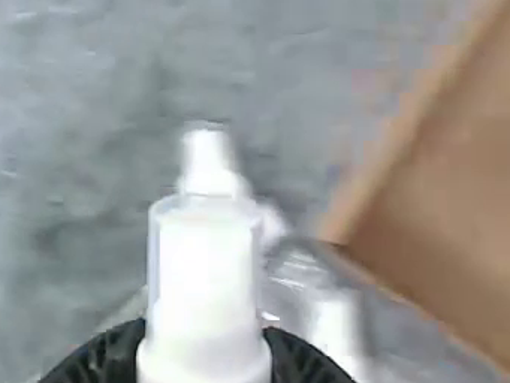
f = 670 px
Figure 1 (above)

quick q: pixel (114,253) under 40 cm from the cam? yep
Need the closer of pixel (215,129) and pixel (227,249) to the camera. pixel (227,249)
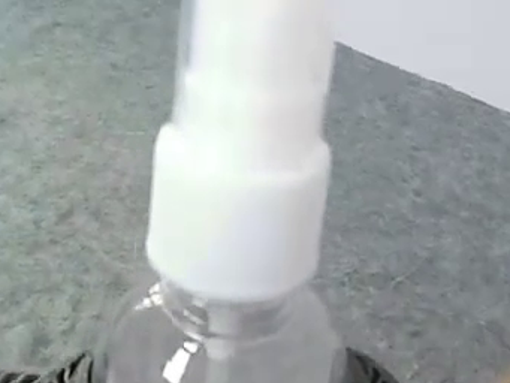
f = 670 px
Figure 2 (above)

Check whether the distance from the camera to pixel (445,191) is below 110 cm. yep
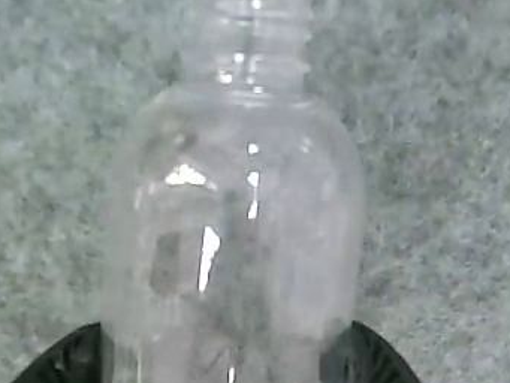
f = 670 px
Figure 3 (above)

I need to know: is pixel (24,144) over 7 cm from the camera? yep
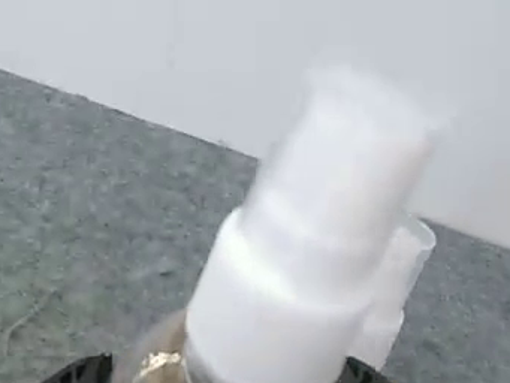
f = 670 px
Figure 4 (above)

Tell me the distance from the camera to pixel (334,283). approx. 10.6 cm
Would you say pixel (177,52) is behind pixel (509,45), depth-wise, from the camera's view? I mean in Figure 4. yep
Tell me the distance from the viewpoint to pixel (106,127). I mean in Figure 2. approx. 50.2 cm
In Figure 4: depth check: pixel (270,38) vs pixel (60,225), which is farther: pixel (270,38)
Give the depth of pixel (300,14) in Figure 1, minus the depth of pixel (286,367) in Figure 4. 16.5 cm
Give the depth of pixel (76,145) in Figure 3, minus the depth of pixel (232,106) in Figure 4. -42.3 cm
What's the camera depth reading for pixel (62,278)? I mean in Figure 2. approx. 40.7 cm
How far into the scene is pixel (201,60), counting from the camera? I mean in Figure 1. approx. 27.4 cm
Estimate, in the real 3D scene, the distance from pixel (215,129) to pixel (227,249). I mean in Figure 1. approx. 16.6 cm
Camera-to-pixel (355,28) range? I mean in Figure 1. approx. 27.3 cm
